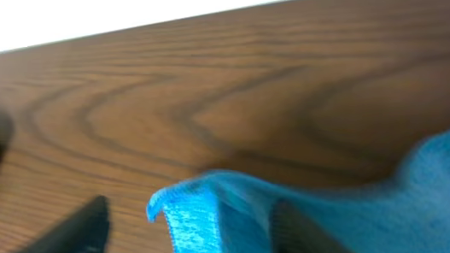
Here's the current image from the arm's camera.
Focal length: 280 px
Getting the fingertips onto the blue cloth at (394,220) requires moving 103 mm right, 33 mm down and 33 mm forward.
